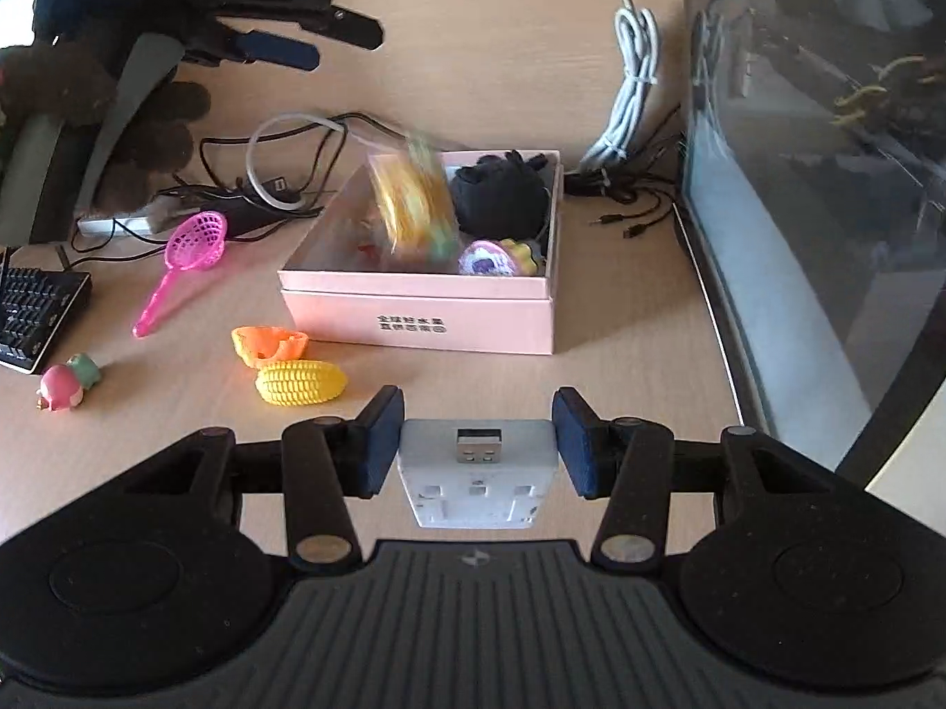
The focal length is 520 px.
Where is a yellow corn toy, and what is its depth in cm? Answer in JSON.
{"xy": [293, 382], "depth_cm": 33.7}
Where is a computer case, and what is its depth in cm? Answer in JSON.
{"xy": [851, 207], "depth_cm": 16.4}
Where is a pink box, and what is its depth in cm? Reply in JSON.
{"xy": [474, 313], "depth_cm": 34.8}
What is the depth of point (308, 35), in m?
0.483
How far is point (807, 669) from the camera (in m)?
0.034
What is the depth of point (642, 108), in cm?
43.8
